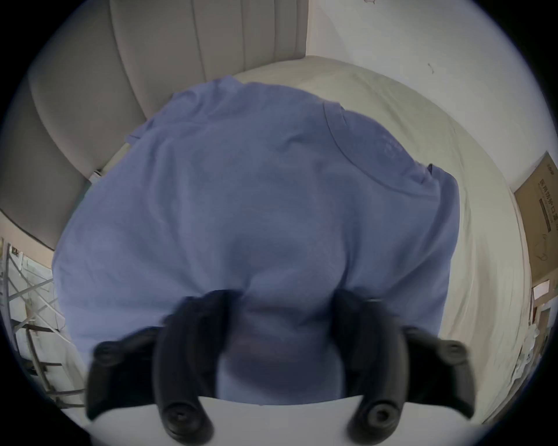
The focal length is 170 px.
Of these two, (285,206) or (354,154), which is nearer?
(285,206)

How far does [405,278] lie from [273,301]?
0.132 m

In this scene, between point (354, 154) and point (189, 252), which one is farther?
point (354, 154)

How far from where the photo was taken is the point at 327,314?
0.124 m

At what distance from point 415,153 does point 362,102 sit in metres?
0.141

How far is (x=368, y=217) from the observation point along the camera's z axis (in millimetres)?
148

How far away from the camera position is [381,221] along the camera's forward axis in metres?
0.146

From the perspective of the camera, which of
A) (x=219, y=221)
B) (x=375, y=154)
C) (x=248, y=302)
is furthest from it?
(x=375, y=154)

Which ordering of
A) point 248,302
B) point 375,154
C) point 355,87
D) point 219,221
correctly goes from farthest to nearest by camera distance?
point 355,87 > point 375,154 > point 219,221 > point 248,302

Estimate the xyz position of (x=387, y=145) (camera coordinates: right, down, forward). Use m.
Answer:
(0.139, -0.100, 0.167)

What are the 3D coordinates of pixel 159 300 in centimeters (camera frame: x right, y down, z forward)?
(-11.8, 7.5, 12.4)

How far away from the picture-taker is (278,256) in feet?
0.447

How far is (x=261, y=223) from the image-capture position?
14.4 centimetres

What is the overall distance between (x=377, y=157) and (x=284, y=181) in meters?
0.121

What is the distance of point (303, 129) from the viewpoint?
0.184 metres

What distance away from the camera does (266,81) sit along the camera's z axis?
0.258 metres

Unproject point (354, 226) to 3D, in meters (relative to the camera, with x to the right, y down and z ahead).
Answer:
(0.072, 0.002, 0.148)

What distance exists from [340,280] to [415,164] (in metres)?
0.177

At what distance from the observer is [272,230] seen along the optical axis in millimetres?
142

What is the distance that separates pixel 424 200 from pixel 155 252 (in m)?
0.311

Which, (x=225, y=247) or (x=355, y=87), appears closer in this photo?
(x=225, y=247)

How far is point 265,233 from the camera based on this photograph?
0.141 m

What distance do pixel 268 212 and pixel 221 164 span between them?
3.20 inches
